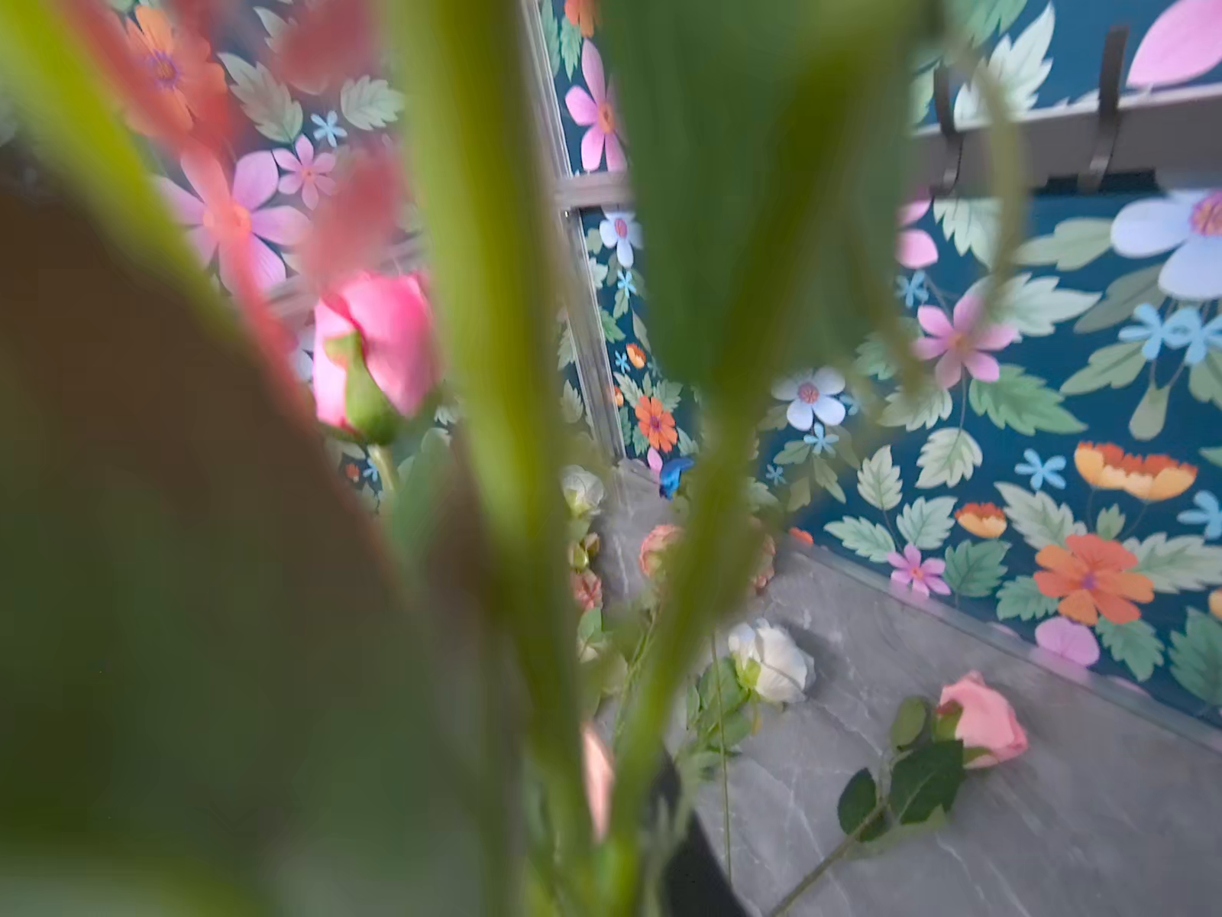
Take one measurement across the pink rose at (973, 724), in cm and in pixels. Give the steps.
True span ~ 4.9 cm
Edge pixels: (954, 736), (1010, 705)
Span in pixels = sqrt((1010 - 954)**2 + (736 - 705)**2) = 64 px
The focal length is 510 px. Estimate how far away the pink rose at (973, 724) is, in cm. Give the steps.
Depth = focal length * true span / span in pixels = 510 * 4.9 / 64 = 39.0 cm
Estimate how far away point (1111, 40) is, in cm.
27.2
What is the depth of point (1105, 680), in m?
0.431
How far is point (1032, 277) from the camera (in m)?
0.366
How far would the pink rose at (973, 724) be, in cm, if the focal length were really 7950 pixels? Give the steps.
Depth = focal length * true span / span in pixels = 7950 * 4.9 / 64 = 608.7 cm
